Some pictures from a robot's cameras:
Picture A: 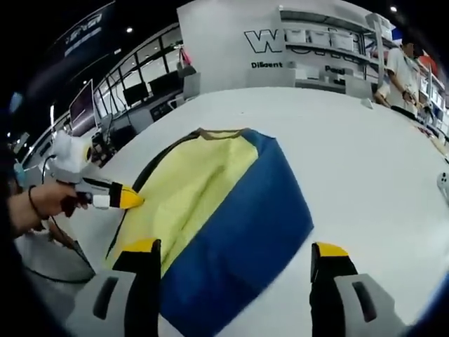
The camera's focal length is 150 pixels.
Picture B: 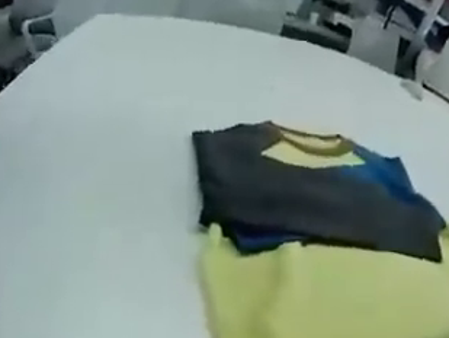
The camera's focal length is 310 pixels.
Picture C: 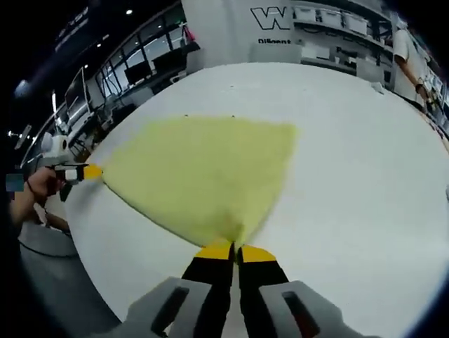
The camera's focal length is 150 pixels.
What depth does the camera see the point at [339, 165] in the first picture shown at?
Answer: 23.0 centimeters
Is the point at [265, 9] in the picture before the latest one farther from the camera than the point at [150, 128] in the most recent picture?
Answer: yes
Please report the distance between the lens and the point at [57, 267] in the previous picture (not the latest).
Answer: 20.7 centimeters
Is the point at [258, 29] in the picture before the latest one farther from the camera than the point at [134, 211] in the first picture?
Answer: yes
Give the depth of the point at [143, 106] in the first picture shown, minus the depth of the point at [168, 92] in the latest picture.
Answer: 121.3 centimeters
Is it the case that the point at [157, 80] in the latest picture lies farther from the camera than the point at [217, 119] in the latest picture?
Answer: yes
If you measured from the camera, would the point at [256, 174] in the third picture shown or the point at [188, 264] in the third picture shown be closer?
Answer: the point at [188, 264] in the third picture shown
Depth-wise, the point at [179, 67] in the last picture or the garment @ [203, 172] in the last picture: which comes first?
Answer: the garment @ [203, 172] in the last picture
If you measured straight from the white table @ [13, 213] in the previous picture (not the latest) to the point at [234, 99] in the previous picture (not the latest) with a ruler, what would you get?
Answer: 36.7 centimeters
